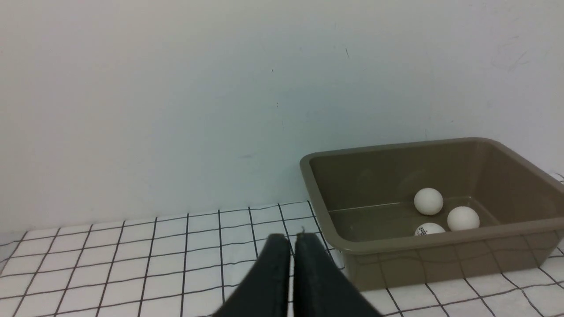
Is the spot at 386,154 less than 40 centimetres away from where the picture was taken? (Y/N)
N.
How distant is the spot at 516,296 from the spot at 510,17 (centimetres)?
38.0 centimetres.
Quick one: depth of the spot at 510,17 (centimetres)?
56.6 centimetres.
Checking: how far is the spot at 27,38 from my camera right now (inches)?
19.3 inches.
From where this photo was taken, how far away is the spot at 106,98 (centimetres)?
53.6 centimetres.
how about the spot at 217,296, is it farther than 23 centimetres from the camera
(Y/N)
Y.
